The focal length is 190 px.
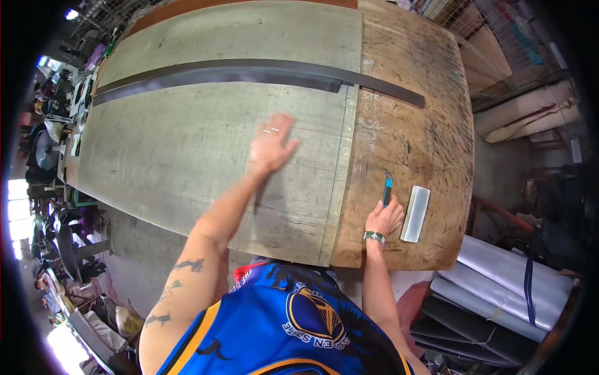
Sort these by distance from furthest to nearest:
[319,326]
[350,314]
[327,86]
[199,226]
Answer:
[327,86]
[199,226]
[350,314]
[319,326]

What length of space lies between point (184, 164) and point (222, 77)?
1.051 ft

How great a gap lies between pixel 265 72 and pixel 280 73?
0.158 feet

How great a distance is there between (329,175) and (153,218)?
643 millimetres

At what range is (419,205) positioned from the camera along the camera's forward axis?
1.735ft

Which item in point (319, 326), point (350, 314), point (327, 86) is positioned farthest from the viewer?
point (327, 86)

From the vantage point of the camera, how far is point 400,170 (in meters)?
0.557

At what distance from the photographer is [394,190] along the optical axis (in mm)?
562

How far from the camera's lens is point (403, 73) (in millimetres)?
541

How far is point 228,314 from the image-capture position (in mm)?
208

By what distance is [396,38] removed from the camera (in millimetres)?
534

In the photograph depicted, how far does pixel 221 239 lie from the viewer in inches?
13.52

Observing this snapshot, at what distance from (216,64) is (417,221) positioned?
0.875 metres

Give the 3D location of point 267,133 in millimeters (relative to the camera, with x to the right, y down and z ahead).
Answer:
(-95, -170, 506)

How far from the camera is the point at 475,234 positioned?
1.310 m

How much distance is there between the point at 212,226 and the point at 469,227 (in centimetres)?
222.6

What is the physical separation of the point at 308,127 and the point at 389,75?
14.87 inches

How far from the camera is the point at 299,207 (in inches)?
21.41

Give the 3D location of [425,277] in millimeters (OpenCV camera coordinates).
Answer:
(1201, 800, 1452)

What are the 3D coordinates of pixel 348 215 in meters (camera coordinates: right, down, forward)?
(0.138, 0.061, 0.561)

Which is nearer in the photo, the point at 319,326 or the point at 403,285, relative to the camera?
the point at 319,326

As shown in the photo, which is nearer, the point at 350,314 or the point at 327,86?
the point at 350,314
